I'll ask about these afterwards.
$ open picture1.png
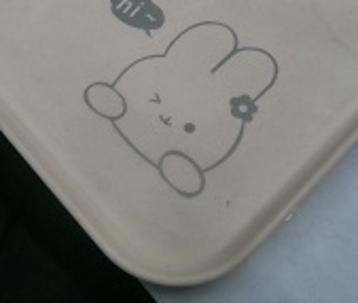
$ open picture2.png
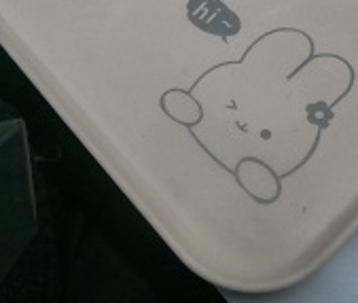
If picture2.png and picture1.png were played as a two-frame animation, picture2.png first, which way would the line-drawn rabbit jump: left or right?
left

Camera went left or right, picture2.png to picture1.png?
right

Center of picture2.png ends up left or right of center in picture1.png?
left

